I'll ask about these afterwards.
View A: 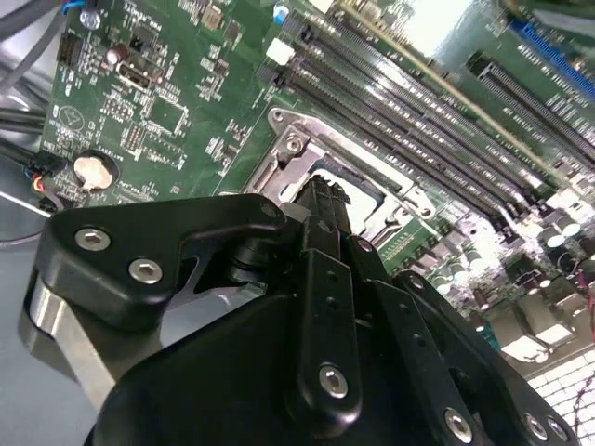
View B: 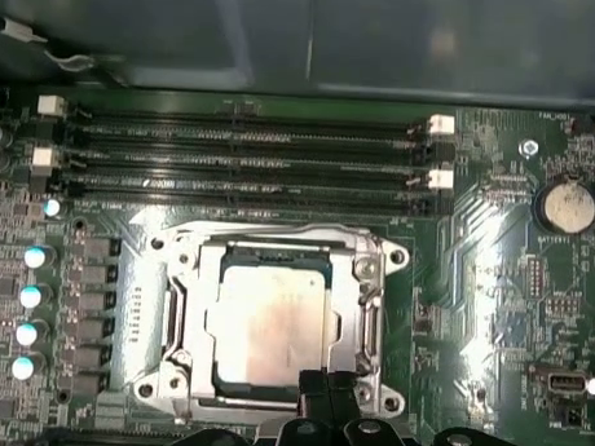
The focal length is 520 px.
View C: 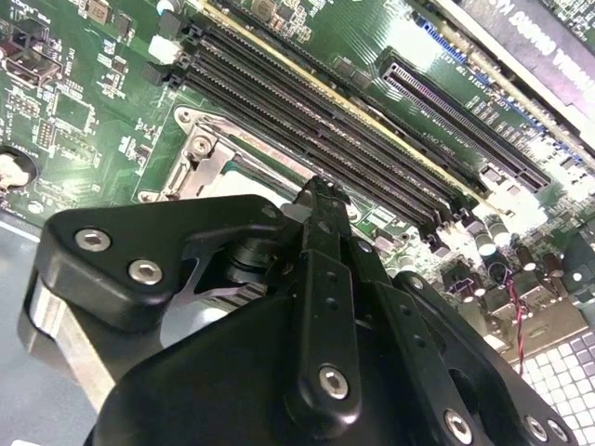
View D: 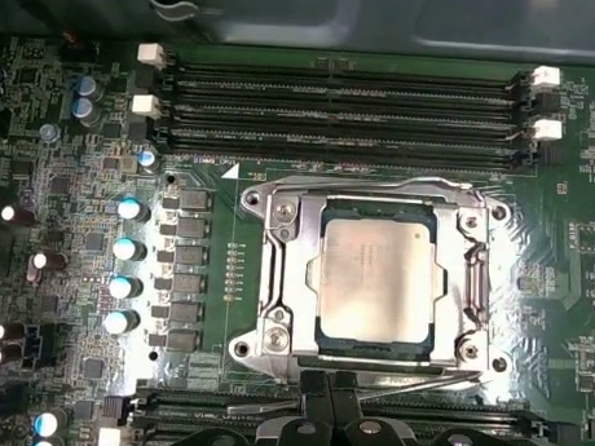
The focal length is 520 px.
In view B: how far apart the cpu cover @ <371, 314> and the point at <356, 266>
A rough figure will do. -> 2 cm.
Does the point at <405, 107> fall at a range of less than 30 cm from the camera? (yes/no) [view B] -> Yes.
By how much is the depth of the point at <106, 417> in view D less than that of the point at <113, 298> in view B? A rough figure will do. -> 3 cm.
